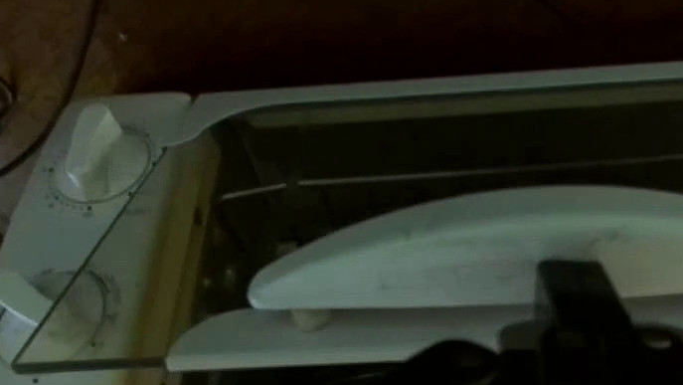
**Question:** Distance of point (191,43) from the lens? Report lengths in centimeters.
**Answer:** Around 35.5 centimeters.

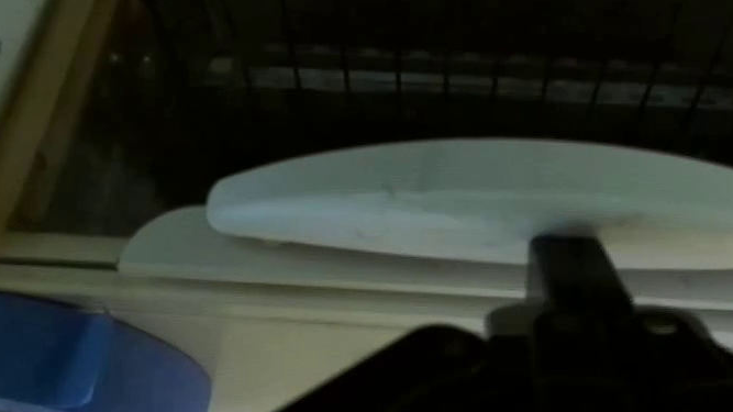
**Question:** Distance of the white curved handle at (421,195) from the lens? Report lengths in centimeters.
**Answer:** Around 16.5 centimeters.

